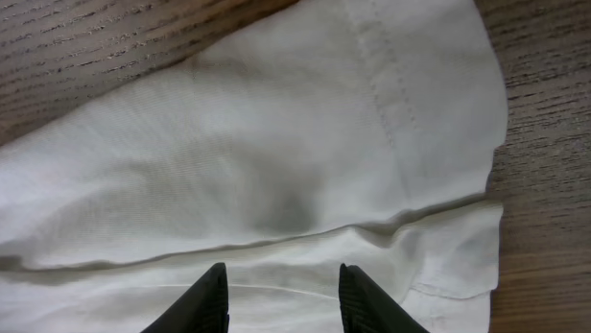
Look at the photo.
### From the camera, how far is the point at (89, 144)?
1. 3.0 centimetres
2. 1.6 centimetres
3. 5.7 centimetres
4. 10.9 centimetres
4

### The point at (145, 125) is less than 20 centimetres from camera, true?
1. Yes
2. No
1

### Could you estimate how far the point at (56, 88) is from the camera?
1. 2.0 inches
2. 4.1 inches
2

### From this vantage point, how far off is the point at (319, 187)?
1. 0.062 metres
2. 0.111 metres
2

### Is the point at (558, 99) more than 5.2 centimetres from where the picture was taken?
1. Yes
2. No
1

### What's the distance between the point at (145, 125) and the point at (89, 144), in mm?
24 millimetres

